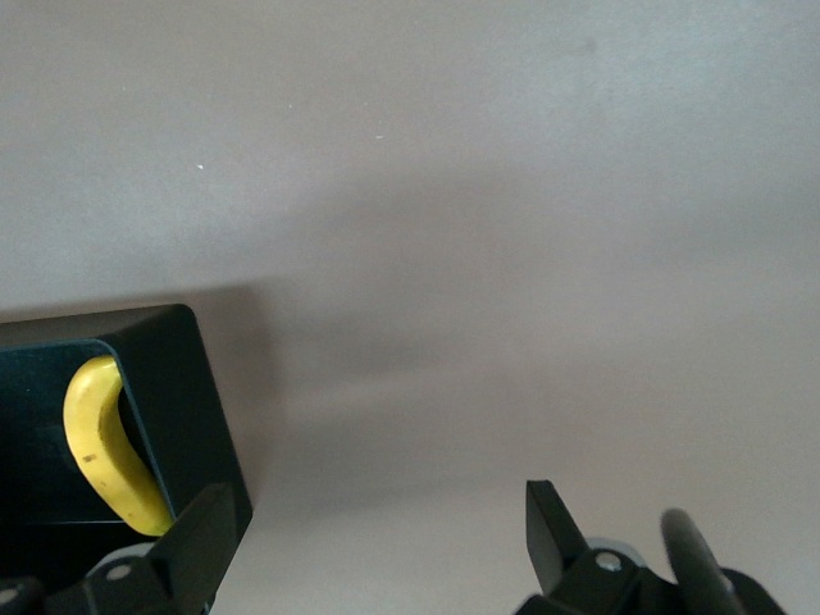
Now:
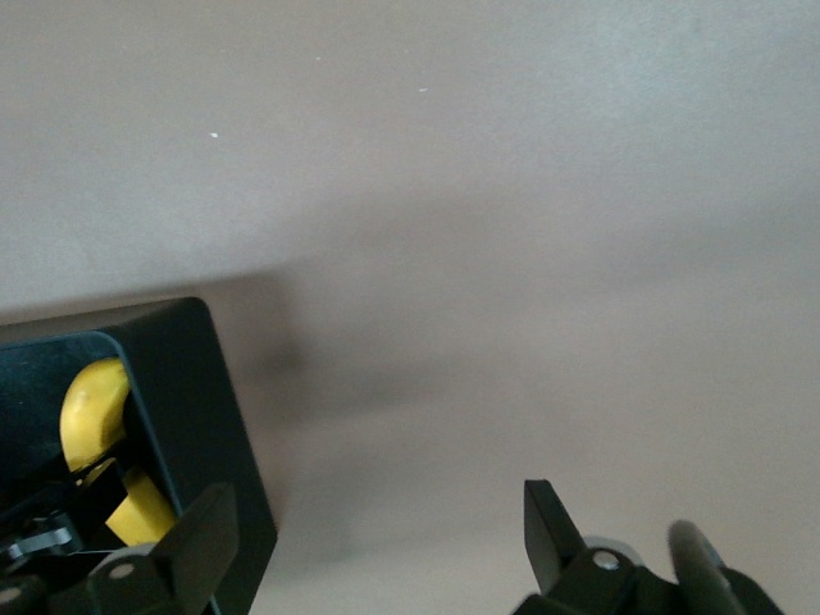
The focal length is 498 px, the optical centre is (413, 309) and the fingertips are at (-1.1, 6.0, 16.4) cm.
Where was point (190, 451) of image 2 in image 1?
[174, 438]
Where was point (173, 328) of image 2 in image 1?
[161, 334]
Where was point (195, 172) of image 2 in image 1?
[183, 197]
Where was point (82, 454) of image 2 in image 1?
[82, 437]
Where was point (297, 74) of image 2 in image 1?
[272, 119]
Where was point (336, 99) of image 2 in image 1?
[306, 140]
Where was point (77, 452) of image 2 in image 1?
[78, 436]
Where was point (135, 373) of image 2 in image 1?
[127, 373]
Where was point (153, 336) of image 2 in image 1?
[143, 341]
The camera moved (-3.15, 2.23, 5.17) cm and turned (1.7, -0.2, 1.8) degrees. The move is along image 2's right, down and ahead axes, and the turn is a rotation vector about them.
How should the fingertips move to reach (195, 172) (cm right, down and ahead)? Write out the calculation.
Same point in image 1: (183, 197)
Lens distortion: small
Without the rotation = (183, 197) rotated by (-1.7, 0.2, -1.8) degrees = (183, 220)
Parallax in y = 220 − 172 = 48 px
Pixels from centre = 220 − 309 = -89 px
Depth = (focal length × move down − pixels from centre × move ahead) ÷ parallax = (498 × 2.23 − (-89) × 5.17) ÷ 48 = (1110.54 − (-460.13)) ÷ 48 = 1570.67 ÷ 48 = 32.7 cm
Right of the camera = (x − centre x) × depth ÷ focal length = (195 − 413) × 32.7 ÷ 498 = -14.3 cm
Down from the camera = (y − centre y) × depth ÷ focal length = (172 − 309) × 32.7 ÷ 498 = -9.0 cm
From the fingertips = (right, down, depth) − fingertips = (-14.3, -9.0, 32.7) − (-1.1, 6.0, 16.4) = (-13.2, -15.0, 16.3) cm
Is that point where the fingertips would close? no
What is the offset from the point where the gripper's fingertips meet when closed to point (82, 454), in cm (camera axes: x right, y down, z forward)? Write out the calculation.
Same point in image 1: (82, 437)
Lens distortion: small
Without the rotation = (82, 437) rotated by (-1.7, 0.2, -1.8) degrees = (86, 463)
Parallax in y = 463 − 454 = 9 px, too small to triangulate
Estimated depth ≈ 32.6 cm
Right of the camera ≈ -21.9 cm
Down from the camera ≈ 9.6 cm
From the fingertips = (right, down, depth) − fingertips = (-21.9, 9.6, 32.6) − (-1.1, 6.0, 16.4) = (-20.8, 3.6, 16.2) cm
Is that point where the fingertips would close? no
